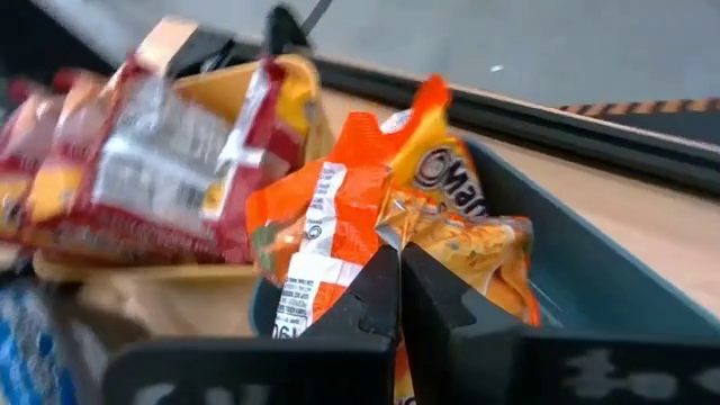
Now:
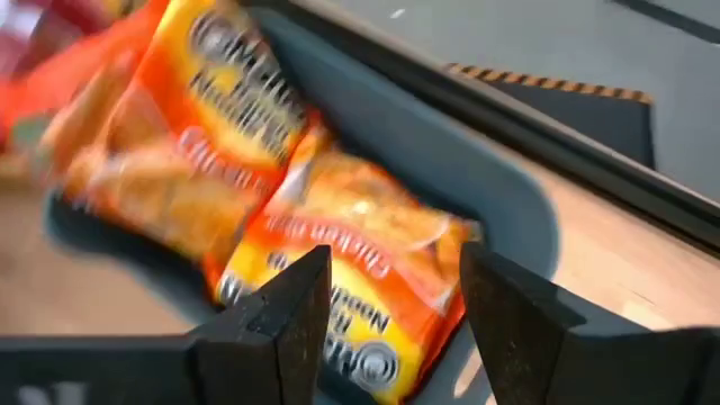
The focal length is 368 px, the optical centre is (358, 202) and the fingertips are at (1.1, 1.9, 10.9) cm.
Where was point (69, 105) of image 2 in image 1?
[296, 216]
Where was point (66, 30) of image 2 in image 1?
[280, 163]
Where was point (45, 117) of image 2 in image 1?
[271, 225]
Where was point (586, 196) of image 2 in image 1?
out of view
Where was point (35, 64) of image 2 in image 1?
[264, 186]
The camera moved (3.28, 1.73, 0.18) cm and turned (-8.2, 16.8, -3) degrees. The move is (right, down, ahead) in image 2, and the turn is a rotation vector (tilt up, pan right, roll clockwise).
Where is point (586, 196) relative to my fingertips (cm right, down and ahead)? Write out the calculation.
In image 1: out of view, so can't triangulate
Depth by eye ≈ 24.3 cm
Right of the camera = (x - centre x) × depth / focal length = (586 - 358) × 24.3 / 368 = 15.1 cm
Down from the camera = (y - centre y) × depth / focal length = (196 - 202) × 24.3 / 368 = -0.4 cm
From the fingertips = (right, down, depth) - fingertips = (15.1, -0.4, 24.3) - (1.1, 1.9, 10.9) = (14.0, -2.3, 13.4) cm
Between the fingers? no
